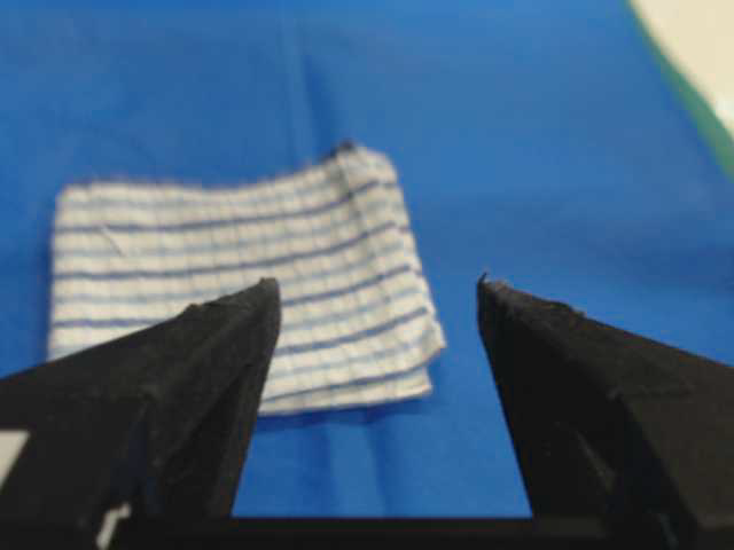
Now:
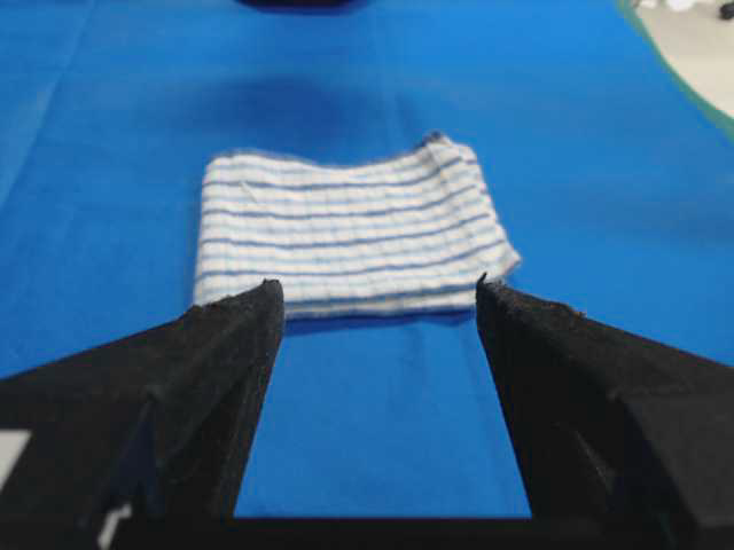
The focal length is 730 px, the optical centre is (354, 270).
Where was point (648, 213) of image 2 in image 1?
[597, 244]
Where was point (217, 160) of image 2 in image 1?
[69, 195]
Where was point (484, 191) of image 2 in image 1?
[405, 228]
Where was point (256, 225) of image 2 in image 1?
[122, 291]
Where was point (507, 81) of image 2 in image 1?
[438, 40]
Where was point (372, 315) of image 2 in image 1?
[270, 416]
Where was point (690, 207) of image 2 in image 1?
[645, 233]
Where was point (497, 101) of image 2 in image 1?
[425, 71]
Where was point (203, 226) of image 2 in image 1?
[54, 300]
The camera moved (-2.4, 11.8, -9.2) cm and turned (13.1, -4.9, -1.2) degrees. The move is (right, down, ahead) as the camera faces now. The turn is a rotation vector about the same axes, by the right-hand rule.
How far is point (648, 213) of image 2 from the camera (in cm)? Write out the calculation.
Same point in image 1: (597, 244)
Lens distortion: small
With the camera's turn undone = (597, 244) rotated by (-13.1, 4.9, 1.2) degrees = (673, 421)
Shift in y = 421 − 213 = 208 px
Pixels from centre = 421 − 270 = 151 px
Depth = (focal length × move down − pixels from centre × move ahead) ÷ shift = (730 × 11.8 − 151 × (-9.2)) ÷ 208 = (8614 − (-1389.2)) ÷ 208 = 10003.2 ÷ 208 = 48.1 cm
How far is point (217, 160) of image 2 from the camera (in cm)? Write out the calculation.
Same point in image 1: (69, 195)
Lens distortion: small
With the camera's turn undone = (69, 195) rotated by (-13.1, 4.9, 1.2) degrees = (138, 357)
Shift in y = 357 − 160 = 197 px
Pixels from centre = 357 − 270 = 87 px
Depth = (focal length × move down − pixels from centre × move ahead) ÷ shift = (730 × 11.8 − 87 × (-9.2)) ÷ 197 = (8614 − (-800.4)) ÷ 197 = 9414.4 ÷ 197 = 47.8 cm
